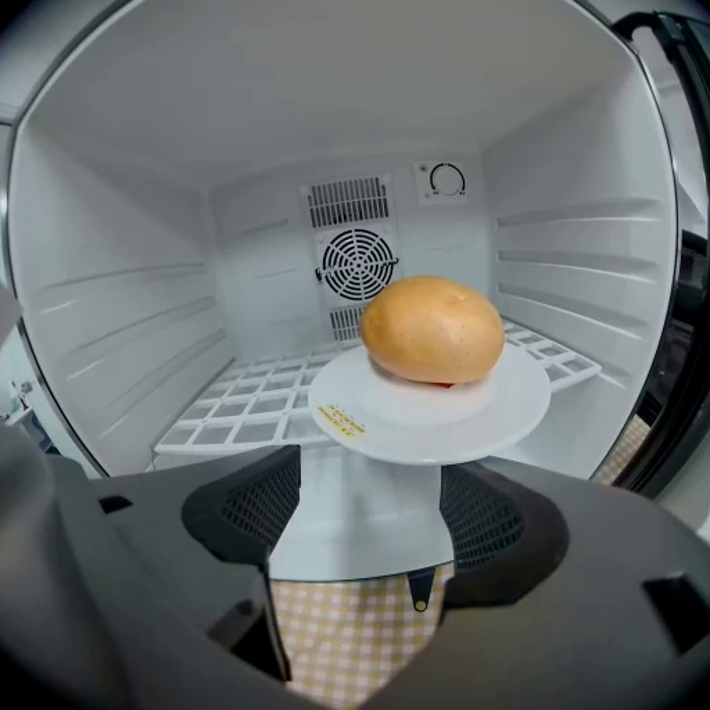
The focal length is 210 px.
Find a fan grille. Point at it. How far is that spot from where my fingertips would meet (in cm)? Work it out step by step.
Where the fingertips would meet: at (351, 449), depth ~ 10.7 cm
Fan grille: at (358, 265), depth ~ 23.0 cm
Forward = object depth - fingertip depth = 23.0 - 10.7 = 12.3 cm
Right of the fingertips ~ 0.0 cm
Down from the fingertips ~ -15.1 cm
Straight-line distance = sqrt(forward**2 + right**2 + down**2) = sqrt(12.3**2 + 0.0**2 + (-15.1)**2) = 19.5 cm
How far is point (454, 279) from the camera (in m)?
0.249
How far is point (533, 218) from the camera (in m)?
0.155
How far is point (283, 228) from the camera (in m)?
0.213
